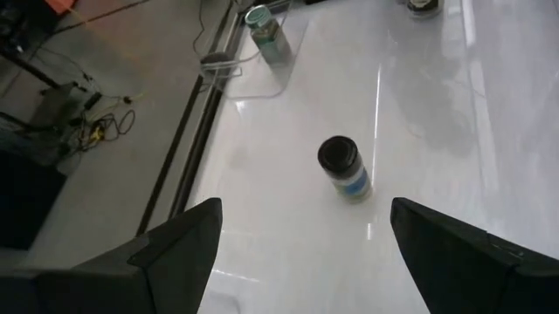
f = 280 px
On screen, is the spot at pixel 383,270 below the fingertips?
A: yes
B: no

A

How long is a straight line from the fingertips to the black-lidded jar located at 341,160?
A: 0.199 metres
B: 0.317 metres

A

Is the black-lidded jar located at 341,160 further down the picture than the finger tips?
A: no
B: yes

A

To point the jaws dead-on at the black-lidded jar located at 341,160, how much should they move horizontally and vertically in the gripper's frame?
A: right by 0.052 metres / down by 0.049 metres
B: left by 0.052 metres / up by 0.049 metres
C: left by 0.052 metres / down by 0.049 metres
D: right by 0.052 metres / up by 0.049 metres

A

